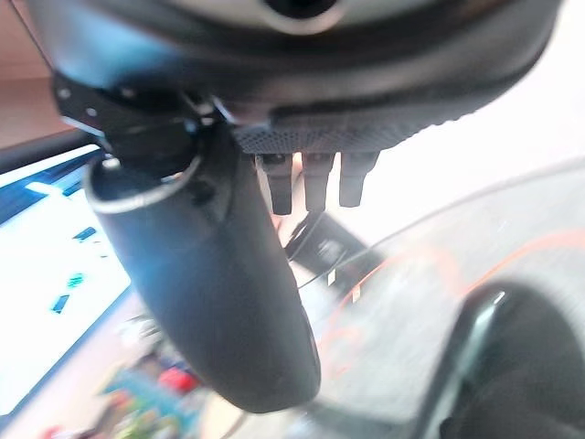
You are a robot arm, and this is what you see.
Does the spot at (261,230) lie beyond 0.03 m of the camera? yes
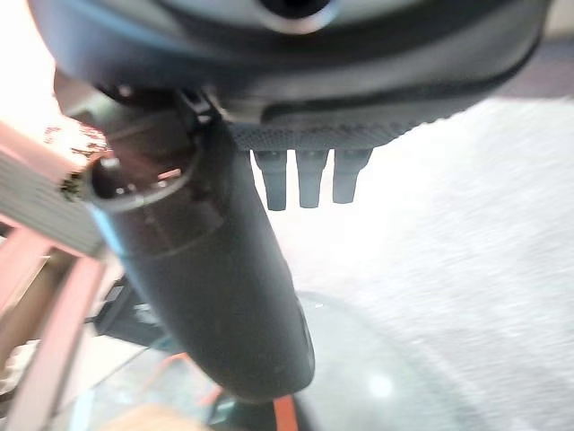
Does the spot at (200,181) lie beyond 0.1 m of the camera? no
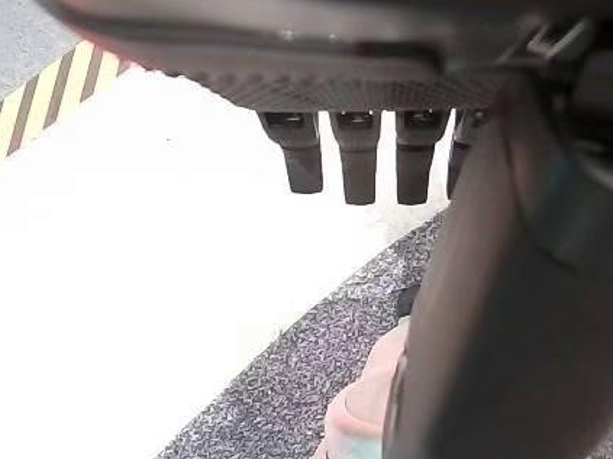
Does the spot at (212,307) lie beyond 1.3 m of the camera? no
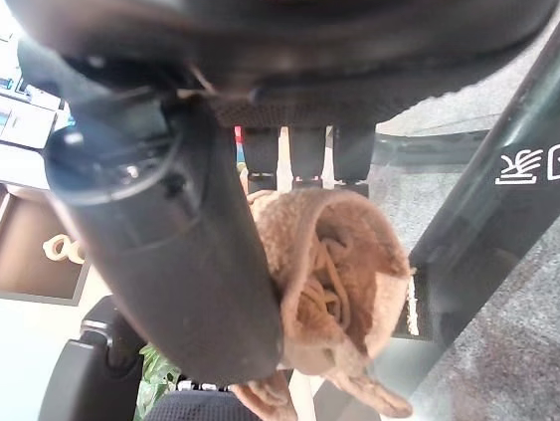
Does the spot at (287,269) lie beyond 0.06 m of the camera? yes
